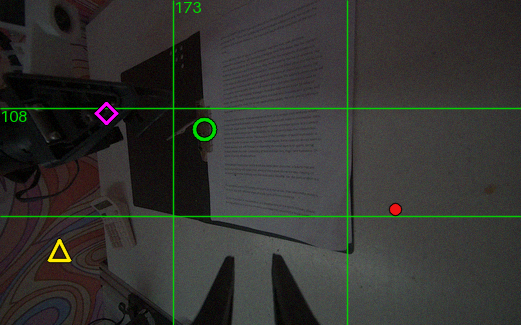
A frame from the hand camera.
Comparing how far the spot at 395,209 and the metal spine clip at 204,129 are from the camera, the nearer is the spot at 395,209.
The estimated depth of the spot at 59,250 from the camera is 53.8 centimeters.
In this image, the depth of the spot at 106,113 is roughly 15.7 centimeters.
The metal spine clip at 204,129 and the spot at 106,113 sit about 16.6 centimeters from each other.
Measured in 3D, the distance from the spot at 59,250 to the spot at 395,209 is 82.2 centimeters.
